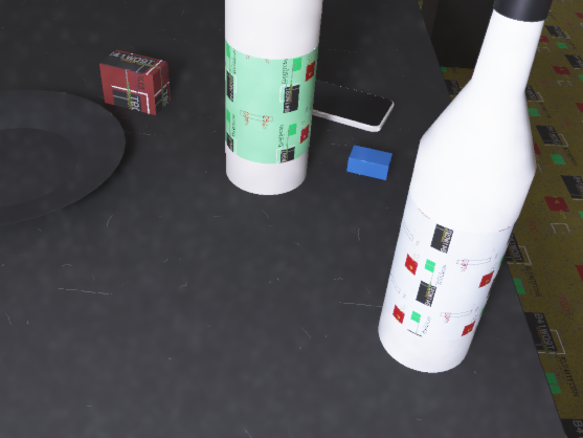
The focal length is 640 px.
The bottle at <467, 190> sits 39.2 cm from the camera.
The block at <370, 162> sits 68.8 cm from the camera.
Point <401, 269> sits 47.0 cm from the camera.
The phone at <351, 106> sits 79.4 cm from the camera.
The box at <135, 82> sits 74.4 cm from the camera.
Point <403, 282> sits 47.2 cm from the camera.
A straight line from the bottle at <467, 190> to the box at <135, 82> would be 47.6 cm long.
